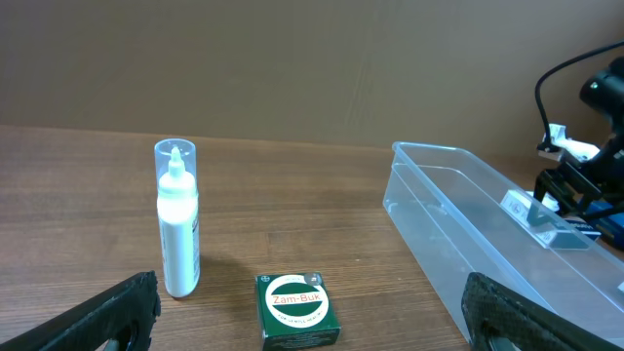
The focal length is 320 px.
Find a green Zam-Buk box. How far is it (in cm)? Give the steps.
Position in the image: (297, 311)
Endpoints: (259, 314), (332, 308)
Apparent size = √((332 − 259)² + (314 − 308)²) = 73 px
Real size ≈ 6.4 cm
Distance = focal length × real size ÷ apparent size = 320 × 6.4 ÷ 73 = 28.1 cm
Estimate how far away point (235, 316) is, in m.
0.28
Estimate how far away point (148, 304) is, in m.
0.09
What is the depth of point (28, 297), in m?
0.26
